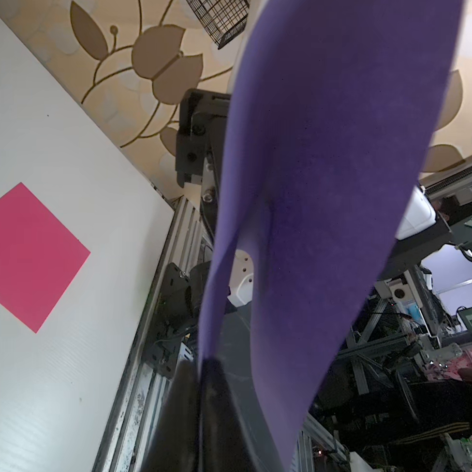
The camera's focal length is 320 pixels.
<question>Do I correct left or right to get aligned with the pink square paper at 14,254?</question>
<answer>left</answer>
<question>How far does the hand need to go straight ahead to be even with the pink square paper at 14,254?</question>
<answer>~0.284m</answer>
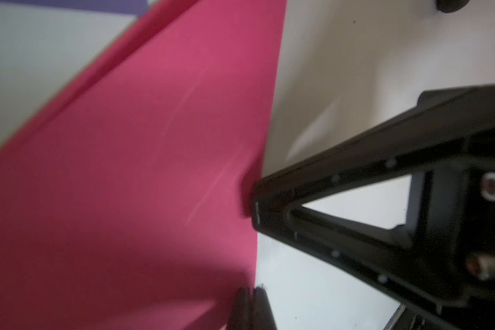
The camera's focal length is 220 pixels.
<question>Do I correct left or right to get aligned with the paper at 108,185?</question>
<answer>left</answer>
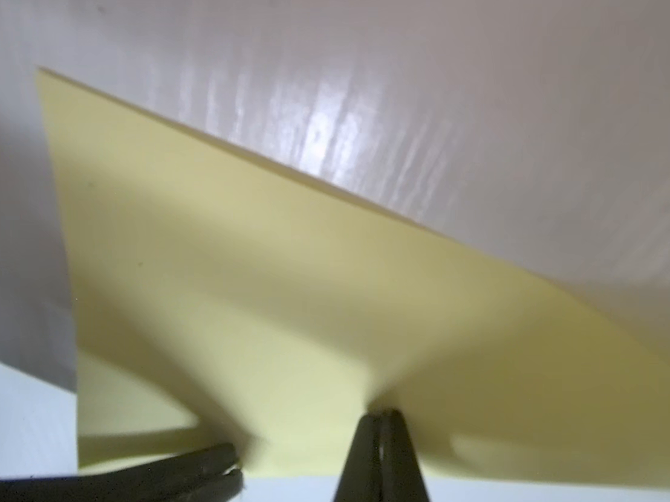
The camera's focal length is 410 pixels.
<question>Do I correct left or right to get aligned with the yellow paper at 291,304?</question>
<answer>left</answer>
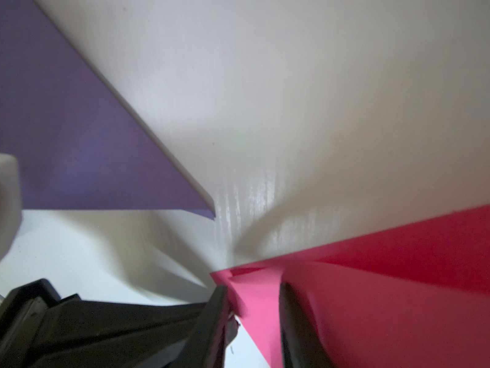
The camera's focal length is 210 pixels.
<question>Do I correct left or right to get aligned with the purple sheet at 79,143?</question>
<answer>left</answer>
